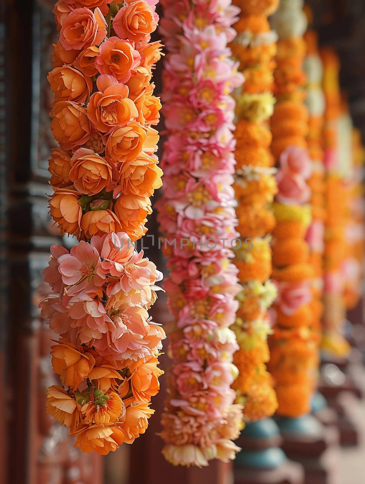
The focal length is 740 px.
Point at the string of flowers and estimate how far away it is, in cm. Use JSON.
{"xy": [317, 171], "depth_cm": 176.5}
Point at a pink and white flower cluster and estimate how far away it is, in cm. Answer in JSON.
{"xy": [104, 297], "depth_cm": 86.7}
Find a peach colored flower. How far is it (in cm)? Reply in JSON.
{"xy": [110, 104], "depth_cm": 86.0}
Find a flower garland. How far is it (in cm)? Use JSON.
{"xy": [332, 213], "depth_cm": 221.7}
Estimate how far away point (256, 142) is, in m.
1.05
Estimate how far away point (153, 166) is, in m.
0.87
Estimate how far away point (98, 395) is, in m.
0.86
